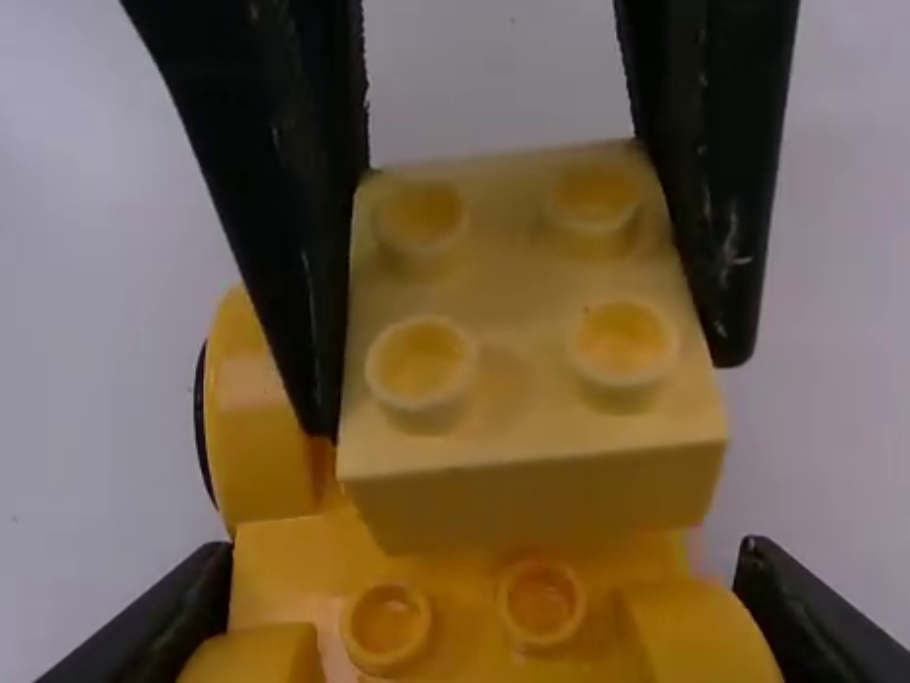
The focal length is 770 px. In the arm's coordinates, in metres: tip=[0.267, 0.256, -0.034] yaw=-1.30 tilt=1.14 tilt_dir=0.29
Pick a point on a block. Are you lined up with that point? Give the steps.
Block: at (523, 325)
Where the gripper would land, going straight down: (493, 586)
Gap right in the picture ≈ 0.005 m
Gap up in the picture ≈ 0.010 m
Picture right, in the arm's axes = (cos(yaw), sin(yaw)) = (cos(-1.30), sin(-1.30)) = (0.267, -0.964)
Picture up, in the arm's axes = (-sin(yaw), cos(yaw)) = (0.964, 0.267)
Move = gap right × picture right + gap up × picture up = 0.005 × (0.267, -0.964) + 0.010 × (0.964, 0.267) = (0.011, -0.002) m
Goal = tip + move = (0.267, 0.256) + (0.011, -0.002) = (0.278, 0.254) m
Length of the move = √(0.011² + (-0.002)²) = 0.011 m
Lined up (within 0.02 m)? 0.011 < 0.02, so yes
